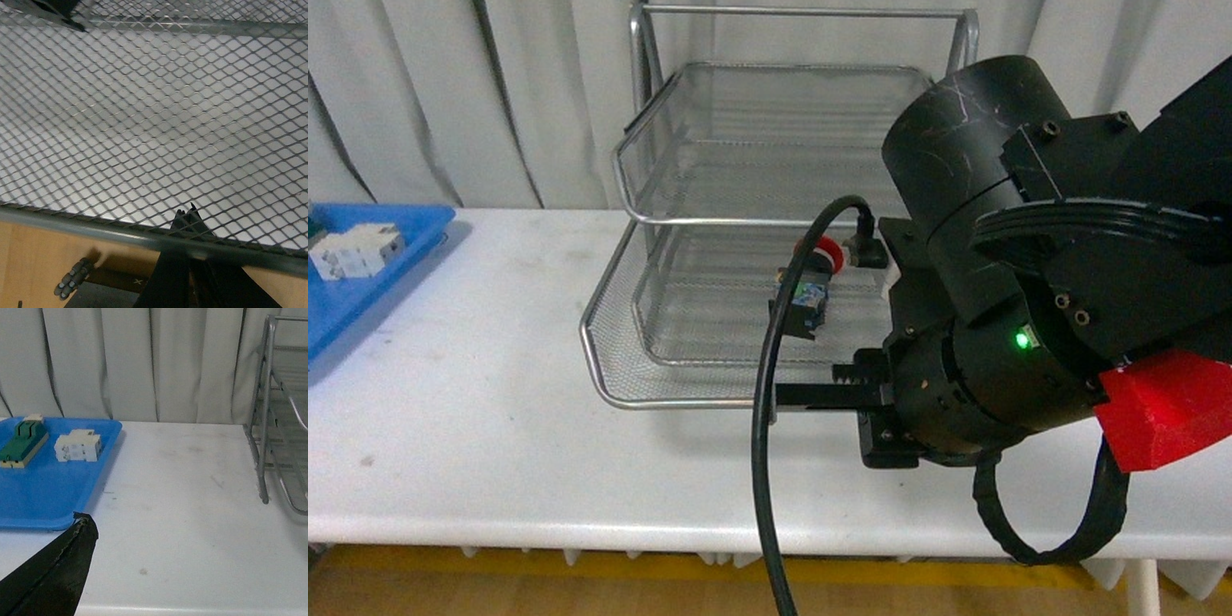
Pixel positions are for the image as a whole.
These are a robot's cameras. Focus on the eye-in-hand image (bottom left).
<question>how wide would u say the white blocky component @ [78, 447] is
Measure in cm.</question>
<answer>8.3 centimetres</answer>
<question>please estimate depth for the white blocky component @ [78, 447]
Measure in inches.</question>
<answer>23.3 inches</answer>
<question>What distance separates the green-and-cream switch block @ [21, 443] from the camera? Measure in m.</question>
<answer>0.598 metres</answer>
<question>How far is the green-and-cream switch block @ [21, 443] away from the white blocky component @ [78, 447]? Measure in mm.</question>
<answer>109 millimetres</answer>
